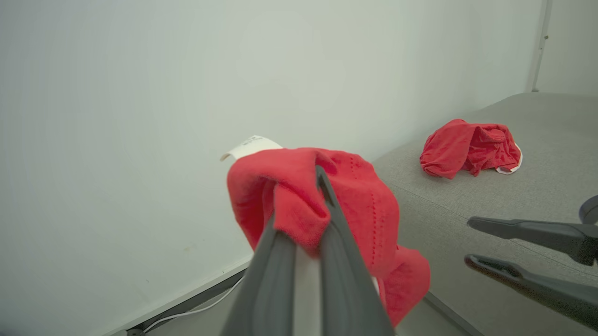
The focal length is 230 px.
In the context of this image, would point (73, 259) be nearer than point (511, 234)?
No

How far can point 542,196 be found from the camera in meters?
0.38

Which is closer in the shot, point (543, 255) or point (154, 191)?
point (543, 255)

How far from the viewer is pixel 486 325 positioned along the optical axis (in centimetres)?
38.6

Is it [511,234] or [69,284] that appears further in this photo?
[69,284]

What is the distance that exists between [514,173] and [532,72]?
4.602 feet

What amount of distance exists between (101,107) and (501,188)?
75.2cm

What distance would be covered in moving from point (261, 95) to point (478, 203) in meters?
0.50

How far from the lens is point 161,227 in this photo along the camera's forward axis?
52.2cm

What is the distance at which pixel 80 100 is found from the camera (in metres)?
0.38

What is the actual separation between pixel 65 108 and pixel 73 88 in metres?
0.04

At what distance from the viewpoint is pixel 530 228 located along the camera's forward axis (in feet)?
0.50

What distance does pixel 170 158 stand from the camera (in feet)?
1.60

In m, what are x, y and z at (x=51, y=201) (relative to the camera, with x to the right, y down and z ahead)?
(-0.457, 0.075, 0.395)

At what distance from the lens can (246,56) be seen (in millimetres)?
500

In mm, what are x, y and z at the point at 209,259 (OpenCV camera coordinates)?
(-245, 269, 617)

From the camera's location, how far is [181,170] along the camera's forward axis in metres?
0.51
